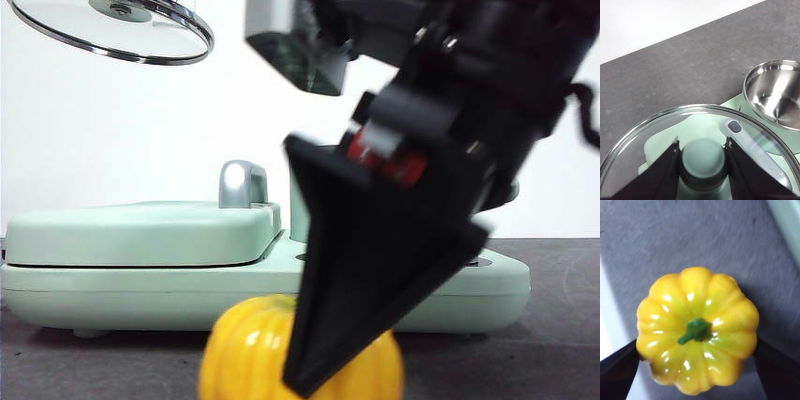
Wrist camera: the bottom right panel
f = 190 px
[INFO] fingertips to the yellow pumpkin near <697, 325> (inches; use signs: + is left and down and forward): 0.0, -1.0, -0.8
